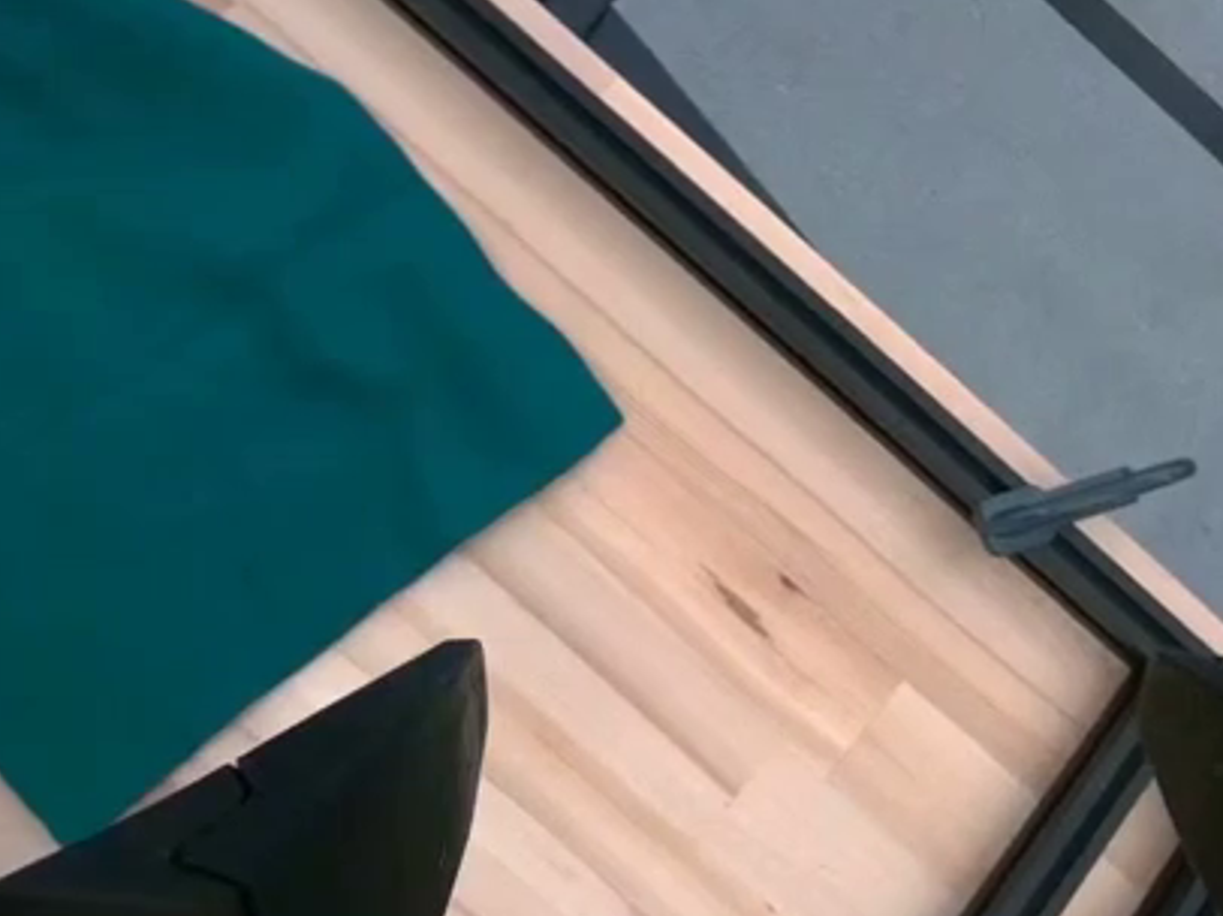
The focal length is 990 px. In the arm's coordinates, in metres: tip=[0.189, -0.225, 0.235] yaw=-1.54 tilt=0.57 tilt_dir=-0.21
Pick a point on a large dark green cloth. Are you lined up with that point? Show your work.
Large dark green cloth: at (170, 384)
Where the gripper would land: (636, 704)
Gap right in the image ≈ -0.161 m
Gap up in the image ≈ 0.104 m
Image right, in the arm's axes = (cos(yaw), sin(yaw)) = (cos(-1.54), sin(-1.54)) = (0.031, -1.000)
Image up, in the arm's axes = (-sin(yaw), cos(yaw)) = (1.000, 0.031)
Move = gap right × image right + gap up × image up = -0.161 × (0.031, -1.000) + 0.104 × (1.000, 0.031) = (0.099, 0.164) m
New position = tip + move = (0.189, -0.225) + (0.099, 0.164) = (0.288, -0.061) m
Distance to move = √(0.099² + 0.164²) = 0.192 m
Lined up (within 0.02 m)? 0.192 ≥ 0.02, so no
